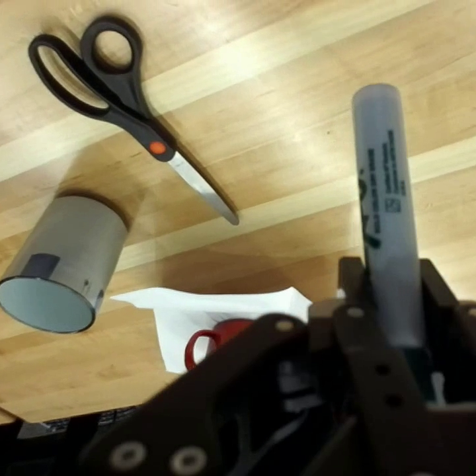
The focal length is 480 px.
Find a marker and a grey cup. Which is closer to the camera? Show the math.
Marker: pixel (385, 192), depth ≈ 15.7 cm
Grey cup: pixel (76, 241), depth ≈ 37.0 cm
Depths: 15.7 < 37.0
Closer to the camera: marker
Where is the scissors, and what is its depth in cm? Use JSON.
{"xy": [132, 119], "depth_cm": 33.9}
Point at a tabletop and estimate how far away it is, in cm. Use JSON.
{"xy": [287, 40], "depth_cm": 30.6}
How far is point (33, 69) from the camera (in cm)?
32.8
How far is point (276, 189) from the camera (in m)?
0.40
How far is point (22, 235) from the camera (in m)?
0.45
